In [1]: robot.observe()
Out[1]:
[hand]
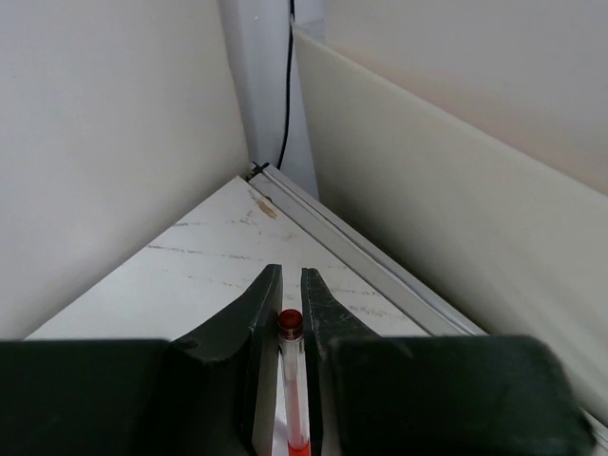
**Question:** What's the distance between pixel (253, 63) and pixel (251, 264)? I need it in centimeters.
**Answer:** 26 cm

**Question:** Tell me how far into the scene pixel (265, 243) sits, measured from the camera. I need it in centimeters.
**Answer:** 40 cm

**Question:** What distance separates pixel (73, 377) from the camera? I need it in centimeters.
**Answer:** 3 cm

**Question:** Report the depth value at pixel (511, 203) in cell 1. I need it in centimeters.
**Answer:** 27 cm

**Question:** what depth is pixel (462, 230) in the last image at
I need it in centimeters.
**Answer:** 34 cm

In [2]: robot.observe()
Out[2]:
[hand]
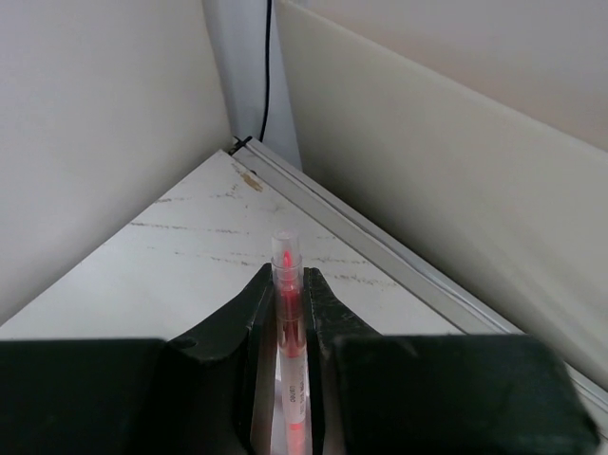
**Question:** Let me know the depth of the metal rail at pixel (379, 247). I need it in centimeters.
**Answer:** 40 cm

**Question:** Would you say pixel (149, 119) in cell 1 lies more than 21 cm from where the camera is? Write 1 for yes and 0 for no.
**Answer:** 1

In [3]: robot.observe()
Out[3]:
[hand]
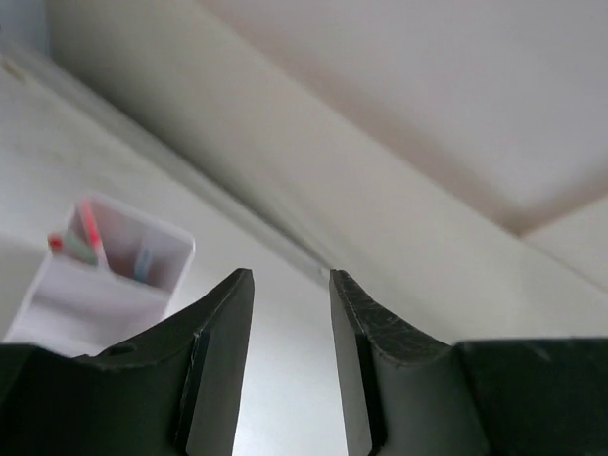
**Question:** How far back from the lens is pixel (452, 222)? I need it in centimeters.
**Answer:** 48 cm

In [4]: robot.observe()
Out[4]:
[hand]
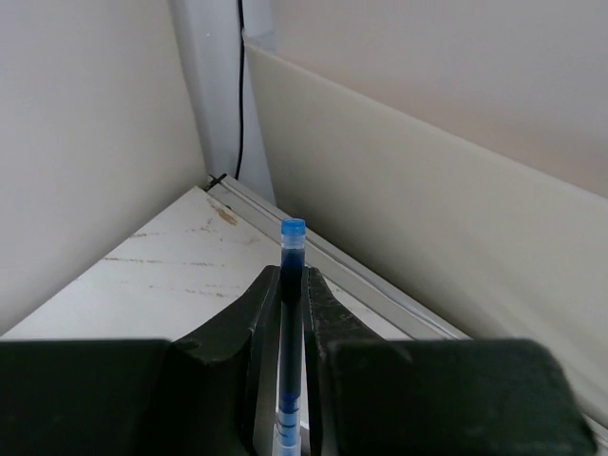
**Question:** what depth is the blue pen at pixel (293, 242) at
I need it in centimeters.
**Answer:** 15 cm

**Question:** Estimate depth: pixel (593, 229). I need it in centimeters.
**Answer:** 25 cm

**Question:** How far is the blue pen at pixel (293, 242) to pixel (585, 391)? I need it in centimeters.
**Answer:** 37 cm

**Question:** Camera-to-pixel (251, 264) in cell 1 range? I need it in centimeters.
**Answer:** 39 cm

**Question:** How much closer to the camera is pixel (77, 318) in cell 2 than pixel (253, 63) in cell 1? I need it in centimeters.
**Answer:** 14 cm

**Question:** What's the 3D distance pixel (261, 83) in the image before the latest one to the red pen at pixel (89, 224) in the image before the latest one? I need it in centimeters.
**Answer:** 24 cm

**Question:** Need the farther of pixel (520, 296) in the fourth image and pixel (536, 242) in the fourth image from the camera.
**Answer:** pixel (520, 296) in the fourth image

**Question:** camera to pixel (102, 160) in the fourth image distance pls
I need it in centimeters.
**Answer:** 34 cm

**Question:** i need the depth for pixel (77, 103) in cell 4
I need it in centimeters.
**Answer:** 29 cm

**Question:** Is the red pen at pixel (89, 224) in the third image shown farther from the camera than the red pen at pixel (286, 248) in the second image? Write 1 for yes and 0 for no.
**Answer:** 1

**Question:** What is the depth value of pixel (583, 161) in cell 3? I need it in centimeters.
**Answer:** 38 cm

